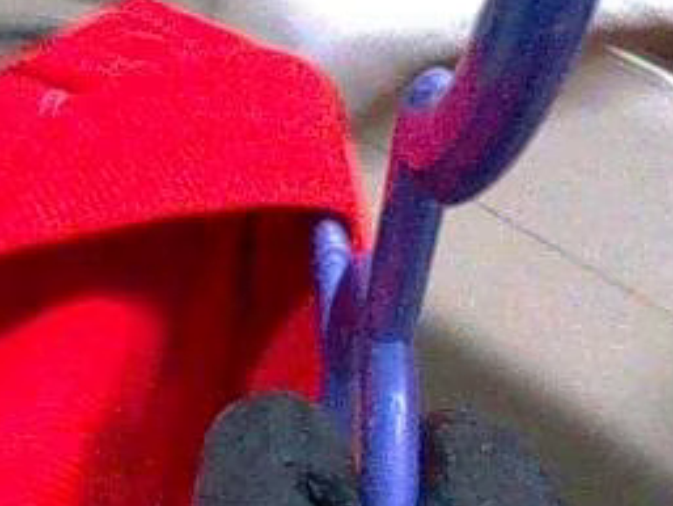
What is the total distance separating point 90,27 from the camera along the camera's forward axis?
7.38 inches

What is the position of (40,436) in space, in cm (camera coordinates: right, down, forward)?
(-3.8, 2.4, 13.2)

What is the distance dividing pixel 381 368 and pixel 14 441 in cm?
6.8

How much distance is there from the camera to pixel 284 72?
0.528ft

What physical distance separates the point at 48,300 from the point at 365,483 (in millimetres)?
82

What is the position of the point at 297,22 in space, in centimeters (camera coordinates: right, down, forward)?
(-1.6, -8.7, 41.6)

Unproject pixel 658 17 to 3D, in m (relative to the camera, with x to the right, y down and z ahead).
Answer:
(0.113, -0.081, 0.384)

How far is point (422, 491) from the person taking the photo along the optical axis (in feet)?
0.248

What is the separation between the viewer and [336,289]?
10.9 cm

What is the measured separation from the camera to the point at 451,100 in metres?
0.068

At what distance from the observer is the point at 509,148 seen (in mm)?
67

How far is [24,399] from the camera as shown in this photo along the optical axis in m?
0.136

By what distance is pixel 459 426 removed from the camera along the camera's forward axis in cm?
8.1

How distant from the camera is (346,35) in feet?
1.289
